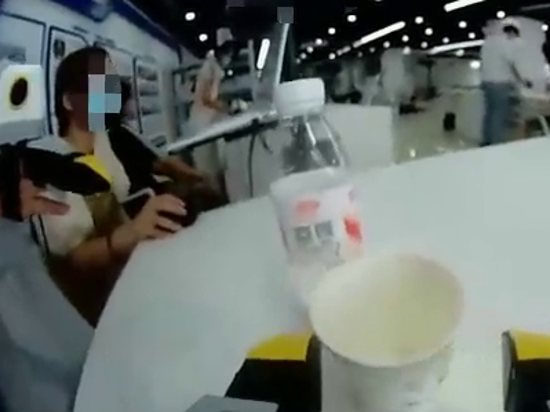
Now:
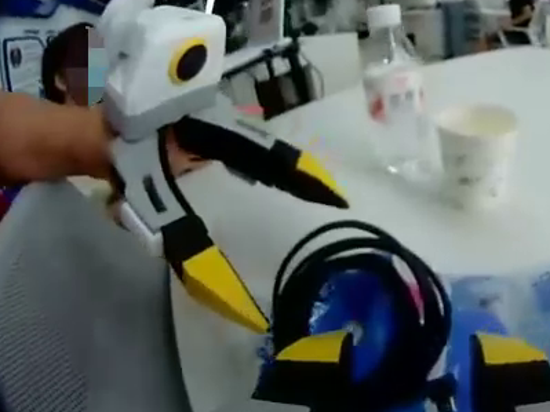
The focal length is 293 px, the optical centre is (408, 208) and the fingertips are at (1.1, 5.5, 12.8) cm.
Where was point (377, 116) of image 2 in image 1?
[287, 249]
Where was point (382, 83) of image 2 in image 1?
[284, 209]
